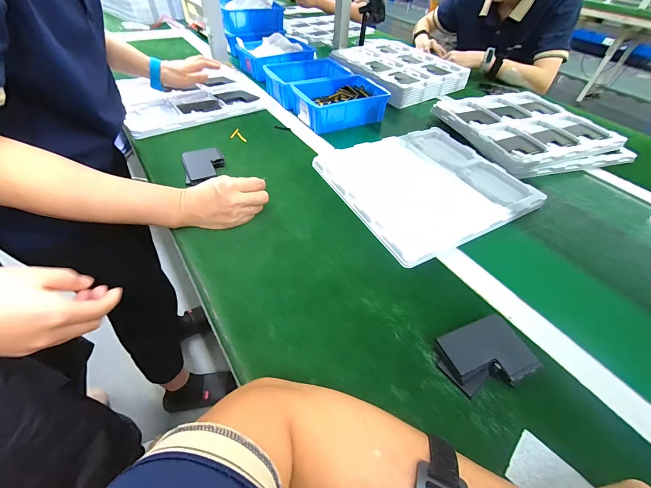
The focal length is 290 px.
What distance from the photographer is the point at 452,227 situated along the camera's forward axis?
0.451 m

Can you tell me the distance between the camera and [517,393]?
31.3cm

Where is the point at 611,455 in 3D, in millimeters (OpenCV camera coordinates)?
(285, 211, 293)

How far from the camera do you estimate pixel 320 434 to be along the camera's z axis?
0.209 meters

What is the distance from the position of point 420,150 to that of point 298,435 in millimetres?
545

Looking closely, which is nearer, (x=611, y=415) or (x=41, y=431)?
(x=611, y=415)

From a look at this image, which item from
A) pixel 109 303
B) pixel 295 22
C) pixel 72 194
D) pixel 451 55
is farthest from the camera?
pixel 295 22

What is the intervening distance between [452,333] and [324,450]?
182 mm

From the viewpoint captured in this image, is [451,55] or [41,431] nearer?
[41,431]

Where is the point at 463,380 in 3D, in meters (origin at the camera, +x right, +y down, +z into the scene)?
(0.140, 0.139, 0.299)

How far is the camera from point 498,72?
86.1 cm

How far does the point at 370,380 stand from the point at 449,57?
3.177 ft

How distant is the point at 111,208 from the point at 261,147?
0.994 ft

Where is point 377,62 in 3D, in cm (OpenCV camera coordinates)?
(14.9, -52.0, 84.2)

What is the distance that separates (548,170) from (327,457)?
0.643 meters

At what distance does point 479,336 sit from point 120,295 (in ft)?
1.262

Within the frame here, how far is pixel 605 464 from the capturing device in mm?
288

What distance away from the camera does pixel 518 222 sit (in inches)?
19.20

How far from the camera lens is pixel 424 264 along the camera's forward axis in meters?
0.410

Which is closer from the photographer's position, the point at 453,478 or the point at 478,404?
the point at 453,478

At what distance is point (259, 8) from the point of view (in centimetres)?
87.2

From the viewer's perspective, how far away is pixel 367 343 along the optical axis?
1.084 feet

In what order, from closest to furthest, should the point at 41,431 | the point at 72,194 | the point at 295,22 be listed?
1. the point at 72,194
2. the point at 41,431
3. the point at 295,22
